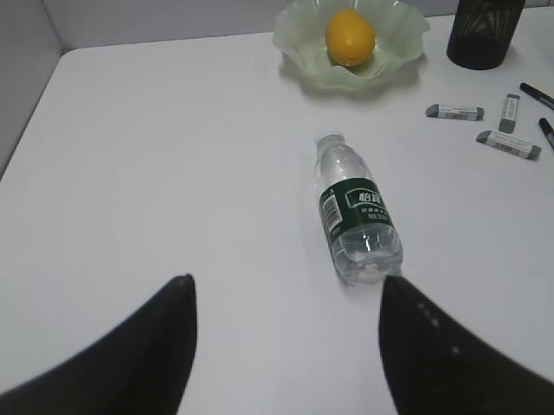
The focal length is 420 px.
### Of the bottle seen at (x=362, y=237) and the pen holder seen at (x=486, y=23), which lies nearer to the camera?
the bottle

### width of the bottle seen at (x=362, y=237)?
~5.8 cm

